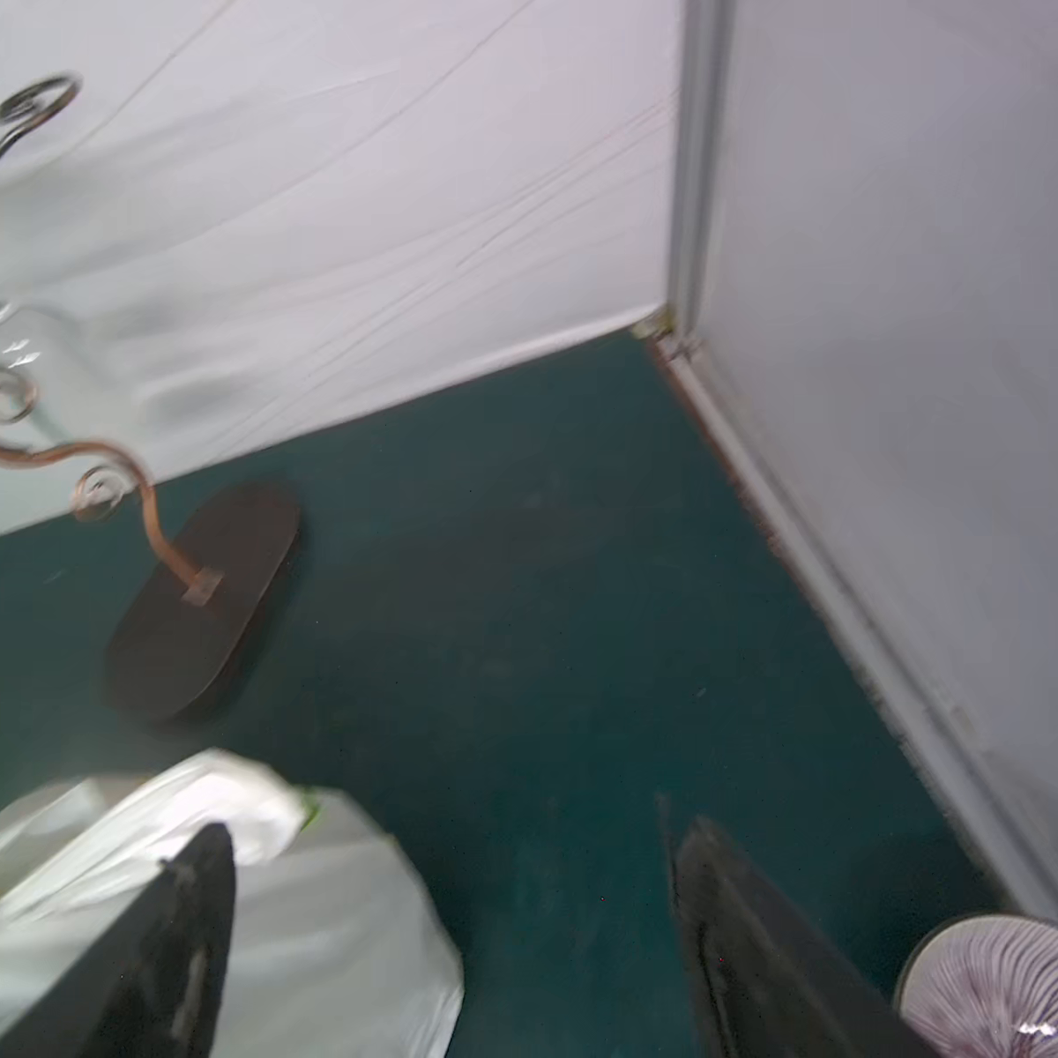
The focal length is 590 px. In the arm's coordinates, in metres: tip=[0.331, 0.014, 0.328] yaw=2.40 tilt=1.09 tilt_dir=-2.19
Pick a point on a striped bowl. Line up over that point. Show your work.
Striped bowl: pixel (1047, 994)
Where the gripper would land: (576, 938)
Error right in the image ≈ 0.204 m
Error up in the image ≈ -0.020 m
Image right, in the arm's axes = (cos(yaw), sin(yaw)) = (cos(2.40), sin(2.40)) = (-0.737, 0.675)
Image up, in the arm's axes = (-sin(yaw), cos(yaw)) = (-0.675, -0.737)
Move = error right * image right + error up * image up = 0.204 * (-0.737, 0.675) + (-0.020) * (-0.675, -0.737) = (-0.137, 0.152) m
Goal = tip + move = (0.331, 0.014) + (-0.137, 0.152) = (0.194, 0.166) m
Distance to move = sqrt((-0.137)^2 + 0.152^2) = 0.205 m
Lined up before the move (within 0.02 m)? 0.205 >= 0.02, so no
